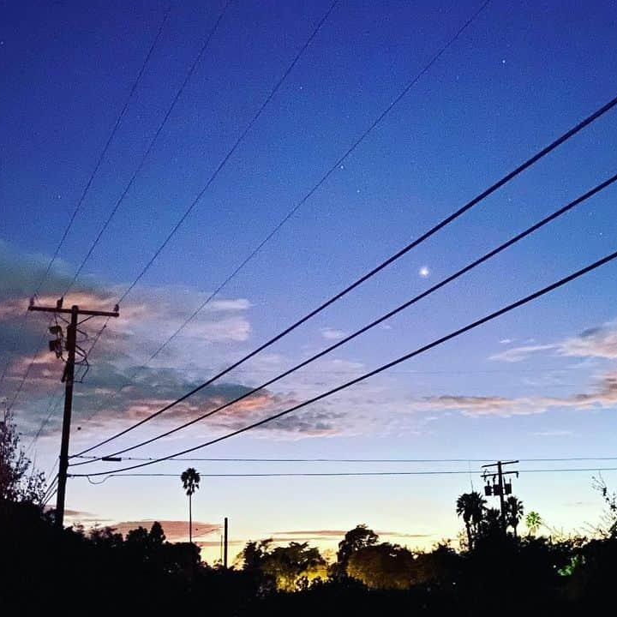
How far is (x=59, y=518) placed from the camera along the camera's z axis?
2962cm

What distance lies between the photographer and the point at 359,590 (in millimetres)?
57006

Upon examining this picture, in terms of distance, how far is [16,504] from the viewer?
29.1 metres

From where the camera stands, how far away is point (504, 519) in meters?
39.4

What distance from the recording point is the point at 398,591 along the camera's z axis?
5422 cm

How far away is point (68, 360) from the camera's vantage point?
33.8m

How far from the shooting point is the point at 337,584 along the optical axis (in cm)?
5957

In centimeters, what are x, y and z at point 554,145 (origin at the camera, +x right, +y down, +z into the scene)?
(312, -207, 1240)

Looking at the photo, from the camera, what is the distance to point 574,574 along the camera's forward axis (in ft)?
101

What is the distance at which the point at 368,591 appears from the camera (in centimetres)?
5667
